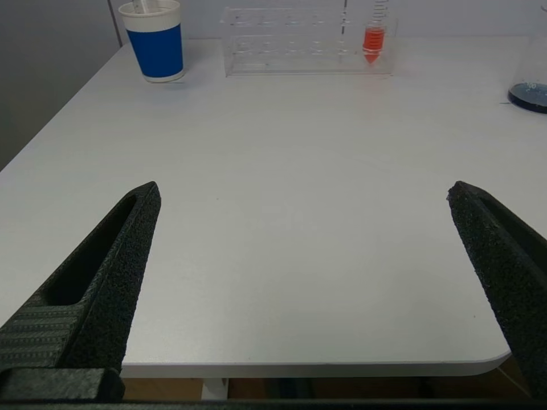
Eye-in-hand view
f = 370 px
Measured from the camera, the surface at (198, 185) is 13 inches away.
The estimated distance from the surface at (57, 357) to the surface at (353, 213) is 11 inches.
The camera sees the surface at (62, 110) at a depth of 18 inches.
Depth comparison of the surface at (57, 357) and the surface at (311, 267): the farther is the surface at (311, 267).
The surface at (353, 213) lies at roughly 12 inches from the camera.
